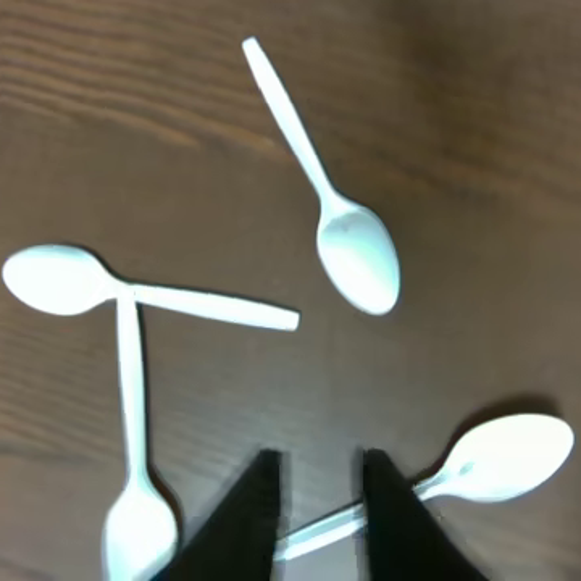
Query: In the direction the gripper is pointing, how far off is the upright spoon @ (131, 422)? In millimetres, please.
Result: Estimated 150 mm.
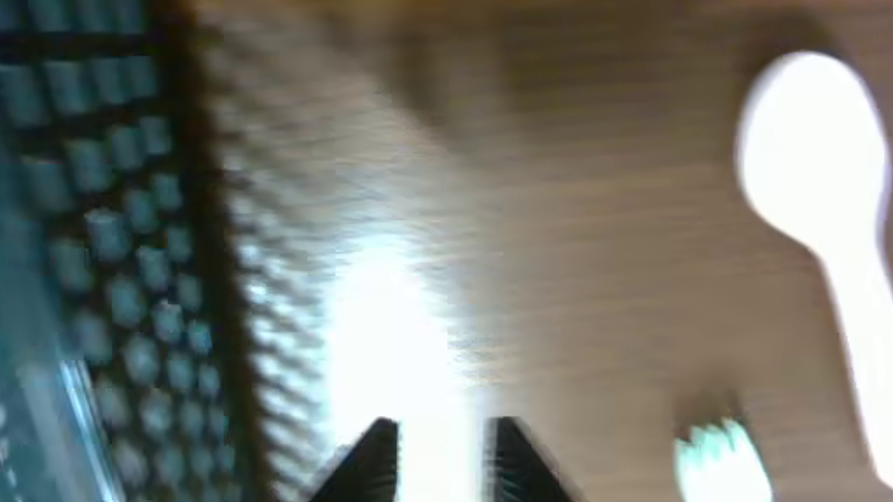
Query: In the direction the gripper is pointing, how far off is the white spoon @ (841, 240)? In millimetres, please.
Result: Estimated 74 mm.
